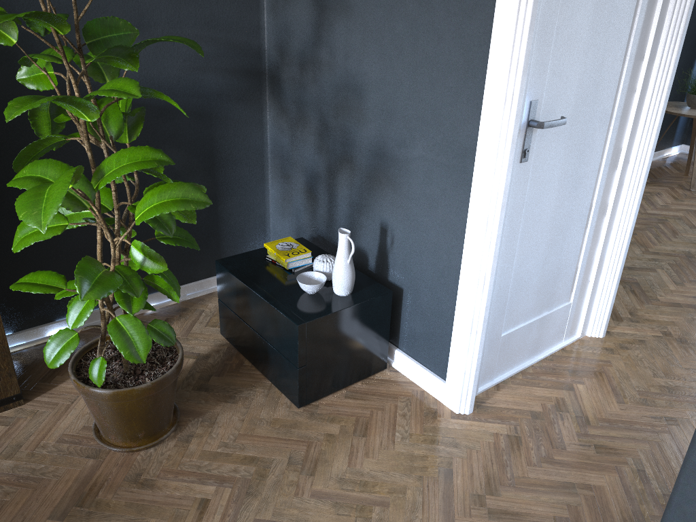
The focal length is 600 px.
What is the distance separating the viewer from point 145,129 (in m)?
2.64

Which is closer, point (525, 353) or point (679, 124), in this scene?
point (525, 353)

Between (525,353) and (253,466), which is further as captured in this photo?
(525,353)

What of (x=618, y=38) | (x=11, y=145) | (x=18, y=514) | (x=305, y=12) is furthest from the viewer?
(x=305, y=12)

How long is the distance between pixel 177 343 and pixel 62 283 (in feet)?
1.67

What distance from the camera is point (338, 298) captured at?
236 cm

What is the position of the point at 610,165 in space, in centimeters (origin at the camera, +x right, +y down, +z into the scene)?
(107, -43, 246)

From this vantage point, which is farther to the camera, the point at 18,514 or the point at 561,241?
the point at 561,241

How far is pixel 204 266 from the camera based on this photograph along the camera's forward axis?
3.09 metres

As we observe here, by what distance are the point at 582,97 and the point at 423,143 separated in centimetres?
59

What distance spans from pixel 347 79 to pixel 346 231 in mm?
631

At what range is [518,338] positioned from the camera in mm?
2540

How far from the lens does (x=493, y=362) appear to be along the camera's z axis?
2477 millimetres

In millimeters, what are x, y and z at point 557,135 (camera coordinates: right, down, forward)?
(750, -485, 2163)

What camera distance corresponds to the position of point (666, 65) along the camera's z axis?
2.33 meters

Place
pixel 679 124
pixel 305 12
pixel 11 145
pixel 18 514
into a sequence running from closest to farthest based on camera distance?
pixel 18 514
pixel 11 145
pixel 305 12
pixel 679 124

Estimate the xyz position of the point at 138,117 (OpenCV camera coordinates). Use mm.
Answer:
(-712, -520, 2053)

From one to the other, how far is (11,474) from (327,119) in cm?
179

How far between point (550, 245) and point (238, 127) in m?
1.55

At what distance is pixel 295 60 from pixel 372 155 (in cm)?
64

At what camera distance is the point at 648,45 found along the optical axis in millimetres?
2287

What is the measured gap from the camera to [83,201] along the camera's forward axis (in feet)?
5.41

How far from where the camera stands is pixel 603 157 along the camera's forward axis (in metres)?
2.42
